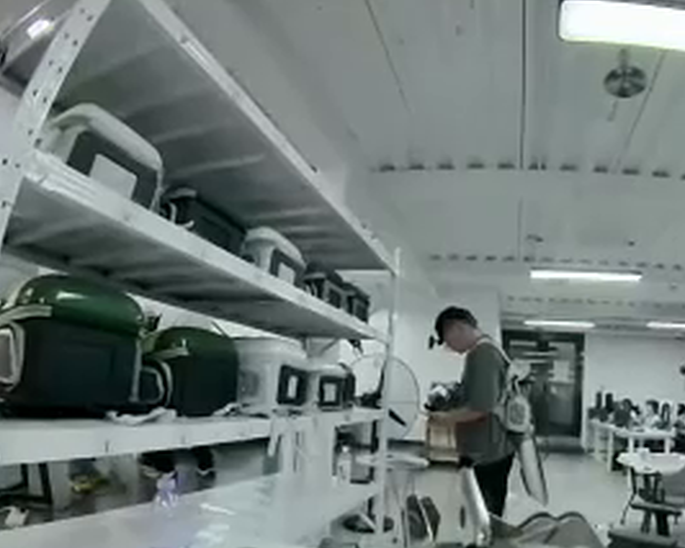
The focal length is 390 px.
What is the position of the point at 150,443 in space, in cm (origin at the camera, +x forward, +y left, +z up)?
(73.5, 39.6, -31.3)

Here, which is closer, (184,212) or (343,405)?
(184,212)

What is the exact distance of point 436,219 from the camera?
3688 millimetres

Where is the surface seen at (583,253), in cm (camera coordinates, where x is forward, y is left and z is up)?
(371.9, -254.4, 32.0)

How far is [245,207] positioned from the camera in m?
1.68

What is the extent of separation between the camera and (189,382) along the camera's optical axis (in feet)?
3.31

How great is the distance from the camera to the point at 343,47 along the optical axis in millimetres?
1991

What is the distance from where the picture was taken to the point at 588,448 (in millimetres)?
3727

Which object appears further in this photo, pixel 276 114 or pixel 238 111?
pixel 276 114

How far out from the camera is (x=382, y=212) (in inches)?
130.57

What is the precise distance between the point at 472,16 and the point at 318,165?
1278 millimetres

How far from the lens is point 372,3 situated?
1.71m

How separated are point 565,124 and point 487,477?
6.987ft

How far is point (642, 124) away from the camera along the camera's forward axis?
6.126 ft

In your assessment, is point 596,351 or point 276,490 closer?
point 276,490

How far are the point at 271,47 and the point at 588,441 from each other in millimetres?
4848

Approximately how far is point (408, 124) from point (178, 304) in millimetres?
1755

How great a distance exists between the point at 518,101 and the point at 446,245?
228.8 centimetres

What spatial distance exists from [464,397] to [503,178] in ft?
5.62

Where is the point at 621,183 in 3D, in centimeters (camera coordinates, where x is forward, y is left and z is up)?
(235.7, -192.7, 74.9)

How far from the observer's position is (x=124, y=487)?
8.024 feet

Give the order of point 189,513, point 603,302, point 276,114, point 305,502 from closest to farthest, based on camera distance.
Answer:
point 189,513 → point 305,502 → point 276,114 → point 603,302

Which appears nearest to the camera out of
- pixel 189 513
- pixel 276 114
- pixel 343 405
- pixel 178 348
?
pixel 178 348
